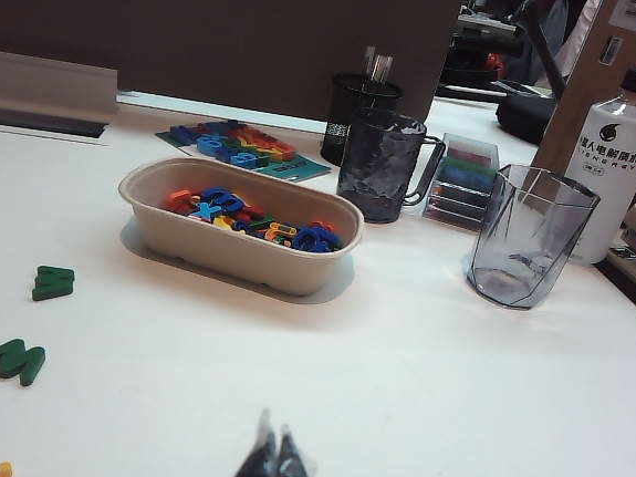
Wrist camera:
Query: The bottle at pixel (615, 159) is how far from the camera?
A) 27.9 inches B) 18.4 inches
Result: B
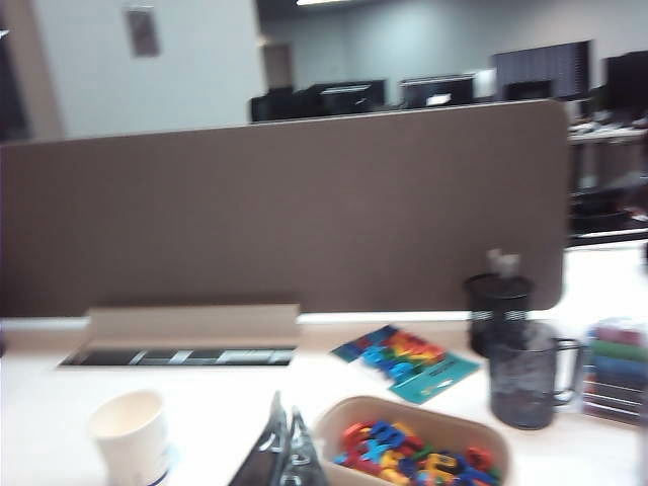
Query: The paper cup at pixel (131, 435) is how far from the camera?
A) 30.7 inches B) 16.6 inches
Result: B
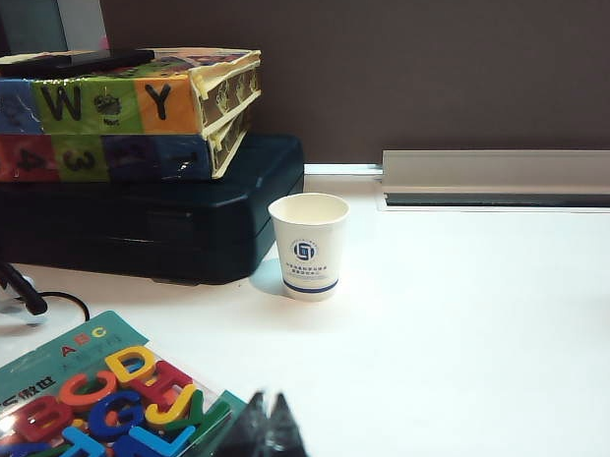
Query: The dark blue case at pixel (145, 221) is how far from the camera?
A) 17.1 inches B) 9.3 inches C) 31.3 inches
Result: A
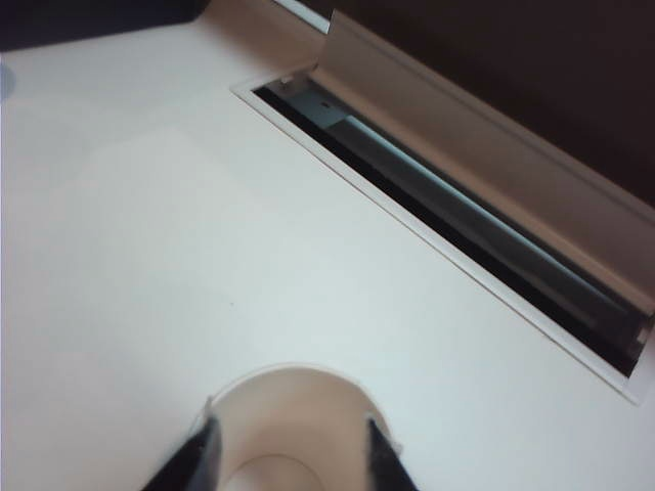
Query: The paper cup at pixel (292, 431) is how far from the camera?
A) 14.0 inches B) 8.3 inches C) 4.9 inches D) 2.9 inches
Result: B
